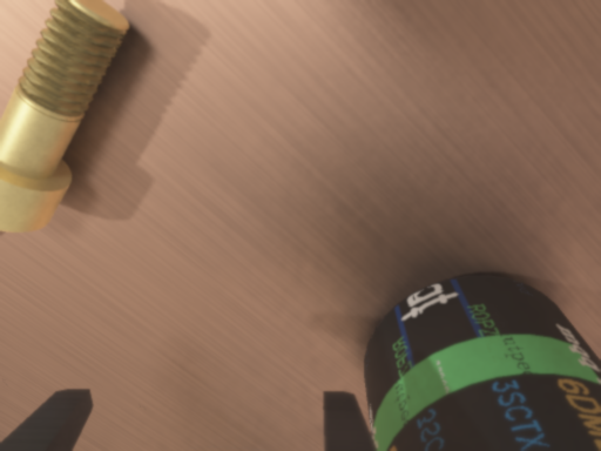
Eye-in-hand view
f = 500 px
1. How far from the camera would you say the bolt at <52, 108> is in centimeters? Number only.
11.5
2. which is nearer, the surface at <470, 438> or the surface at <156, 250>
surface at <470, 438>
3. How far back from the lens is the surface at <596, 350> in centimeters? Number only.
16.0
